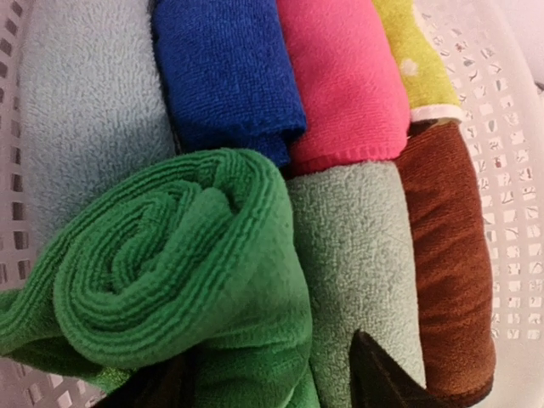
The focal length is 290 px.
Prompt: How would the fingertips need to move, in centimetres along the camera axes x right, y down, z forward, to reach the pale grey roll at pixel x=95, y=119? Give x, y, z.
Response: (-5.4, -7.6, -1.8)

